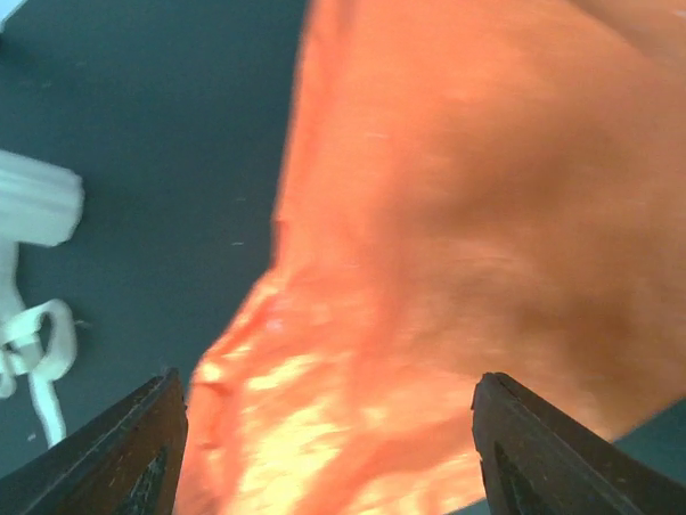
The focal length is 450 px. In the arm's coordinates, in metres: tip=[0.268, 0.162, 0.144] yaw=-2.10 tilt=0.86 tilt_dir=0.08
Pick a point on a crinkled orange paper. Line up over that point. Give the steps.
Crinkled orange paper: pixel (482, 210)
Spot straight below the gripper: (420, 381)
Gap right in the image ≈ 0.026 m
Gap up in the image ≈ 0.047 m
Image right, in the arm's axes = (cos(yaw), sin(yaw)) = (cos(-2.10), sin(-2.10)) = (-0.505, -0.863)
Image up, in the arm's axes = (-sin(yaw), cos(yaw)) = (0.863, -0.505)
Move = gap right × image right + gap up × image up = 0.026 × (-0.505, -0.863) + 0.047 × (0.863, -0.505) = (0.027, -0.046) m
Target = tip + move = (0.268, 0.162) + (0.027, -0.046) = (0.295, 0.116) m
Distance to move = √(0.027² + (-0.046)²) = 0.053 m
Lined up to begin with (within 0.02 m)? 0.053 ≥ 0.02, so no
